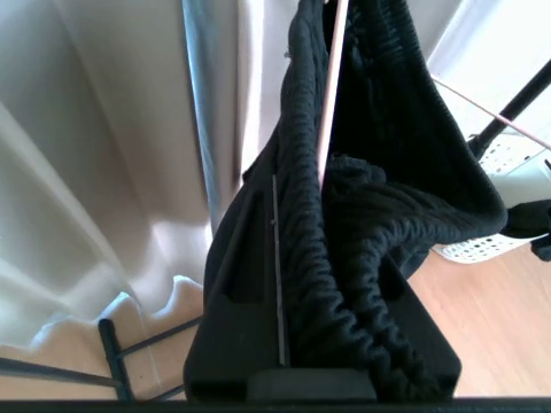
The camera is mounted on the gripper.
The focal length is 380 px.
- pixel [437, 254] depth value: 142 cm
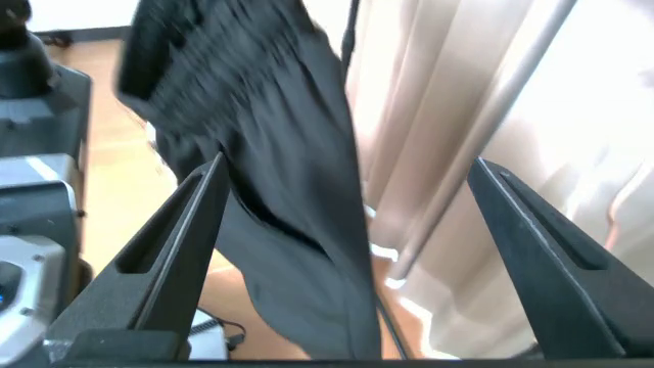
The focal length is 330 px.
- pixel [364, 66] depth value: 117 cm
